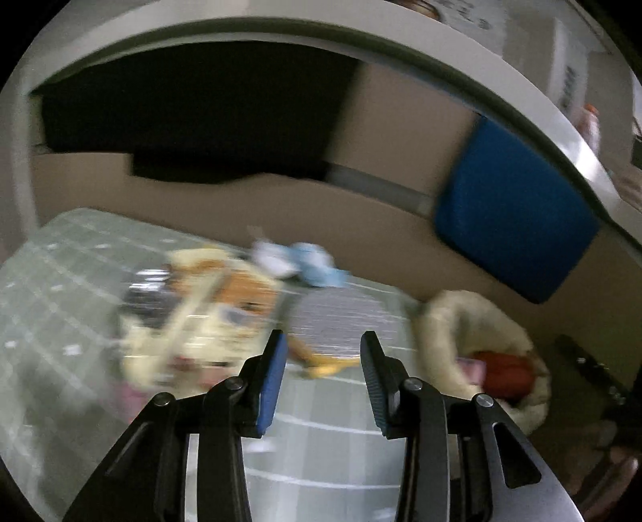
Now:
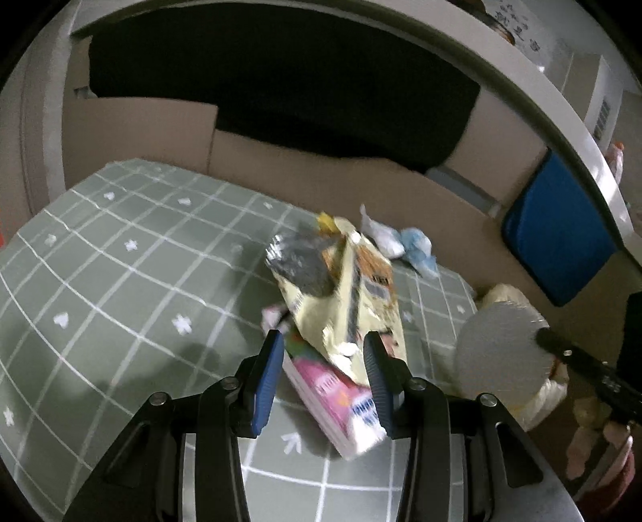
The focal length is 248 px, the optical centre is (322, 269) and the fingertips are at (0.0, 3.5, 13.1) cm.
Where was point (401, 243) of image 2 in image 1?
[292, 260]
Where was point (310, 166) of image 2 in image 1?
[205, 197]
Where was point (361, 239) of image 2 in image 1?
[241, 264]
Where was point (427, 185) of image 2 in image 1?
[330, 192]
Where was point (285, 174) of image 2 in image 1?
[187, 208]
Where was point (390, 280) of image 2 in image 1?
[267, 304]
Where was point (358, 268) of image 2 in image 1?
[213, 297]
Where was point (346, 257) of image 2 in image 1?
[195, 288]
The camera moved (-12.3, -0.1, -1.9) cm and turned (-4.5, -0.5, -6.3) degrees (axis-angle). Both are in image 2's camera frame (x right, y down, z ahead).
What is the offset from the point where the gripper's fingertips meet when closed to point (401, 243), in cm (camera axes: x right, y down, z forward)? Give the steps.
In image 1: (292, 260)
Lens distortion: small
With the camera's turn undone = (292, 260) rotated by (4.5, 0.5, 6.3) degrees = (296, 237)
Parallax in x = 296 - 401 = -105 px
Pixels from centre = 296 - 322 = -26 px
Depth = (focal length · move right - pixels from centre · move ahead) / parallax = (248 · (-12.3) - (-26) · (-1.9)) / (-105) = (-3050.4 - 49.4) / (-105) = -3099.8 / (-105) = 29.5 cm
Right of the camera ≈ 9.8 cm
Down from the camera ≈ -3.3 cm
Offset = (right, down, depth) - fingertips = (9.8, -3.3, 29.5) - (0.0, 3.5, 13.1) = (9.8, -6.8, 16.4) cm
Would closing now pinch that exact spot? no
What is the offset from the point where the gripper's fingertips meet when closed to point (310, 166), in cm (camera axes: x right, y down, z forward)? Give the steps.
In image 1: (205, 197)
Lens distortion: too large to triangulate
Depth ≈ 30.4 cm
Right of the camera ≈ -1.6 cm
Down from the camera ≈ -13.4 cm
Offset = (right, down, depth) - fingertips = (-1.6, -13.4, 30.4) - (0.0, 3.5, 13.1) = (-1.6, -16.9, 17.3) cm
Would closing now pinch that exact spot? no
